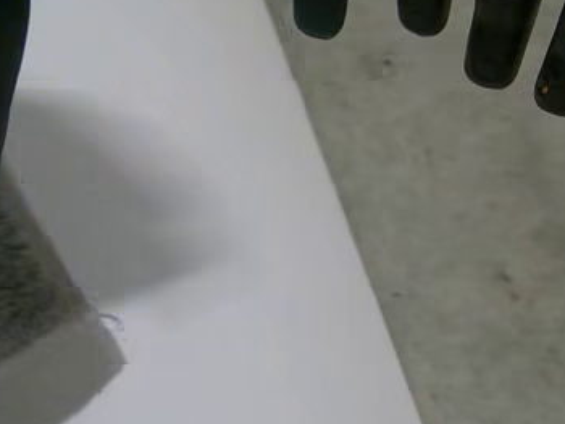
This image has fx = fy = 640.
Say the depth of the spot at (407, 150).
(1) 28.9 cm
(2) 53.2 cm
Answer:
2
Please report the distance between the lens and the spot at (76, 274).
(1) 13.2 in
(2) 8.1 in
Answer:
2
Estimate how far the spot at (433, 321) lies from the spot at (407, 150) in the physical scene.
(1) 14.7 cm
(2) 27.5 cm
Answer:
1
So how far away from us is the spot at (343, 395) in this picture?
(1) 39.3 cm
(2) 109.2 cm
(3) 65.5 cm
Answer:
1
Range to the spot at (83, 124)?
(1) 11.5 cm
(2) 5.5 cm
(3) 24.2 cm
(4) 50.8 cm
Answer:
3
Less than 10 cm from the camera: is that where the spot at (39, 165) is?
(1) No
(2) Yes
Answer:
1
